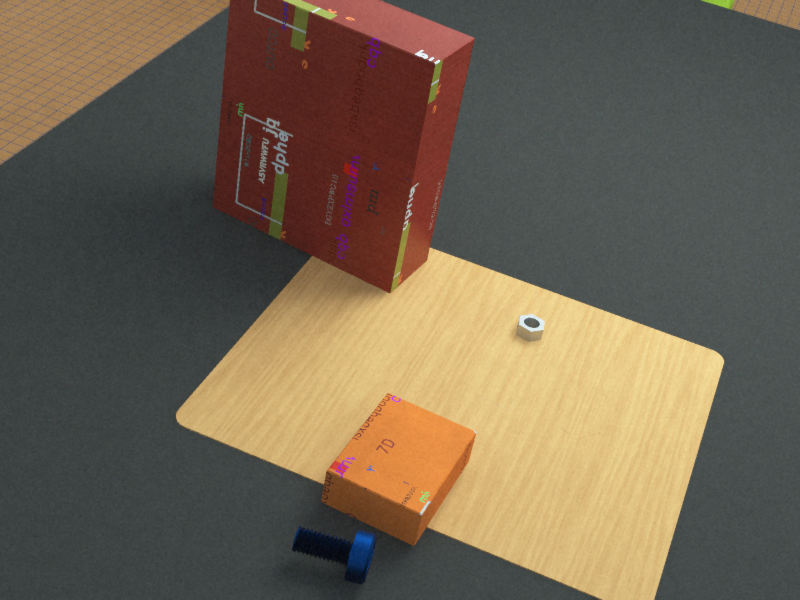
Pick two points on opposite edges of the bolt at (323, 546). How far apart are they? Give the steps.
True size ≈ 4.8 cm
Endpoints: (294, 538), (371, 560)
Apparent size = √((371 - 294)² + (560 - 538)²) = 80 px
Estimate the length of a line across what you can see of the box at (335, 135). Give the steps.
True size ≈ 18.1 cm
Endpoints: (221, 111), (448, 160)
Apparent size = √((448 - 221)² + (160 - 111)²) = 232 px
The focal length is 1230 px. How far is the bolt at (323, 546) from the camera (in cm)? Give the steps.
Distance = focal length · true size / apparent size = 1230 · 4.8 / 80 = 73.8 cm
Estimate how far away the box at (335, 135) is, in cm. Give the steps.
Distance = focal length · true size / apparent size = 1230 · 18.1 / 232 = 96.0 cm
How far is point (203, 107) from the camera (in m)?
1.141
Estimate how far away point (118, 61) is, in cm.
286.8
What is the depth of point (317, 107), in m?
0.907
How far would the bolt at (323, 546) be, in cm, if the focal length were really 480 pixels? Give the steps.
Distance = focal length · true size / apparent size = 480 · 4.8 / 80 = 28.8 cm
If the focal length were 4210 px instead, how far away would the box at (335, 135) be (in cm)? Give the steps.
Distance = focal length · true size / apparent size = 4210 · 18.1 / 232 = 328.5 cm
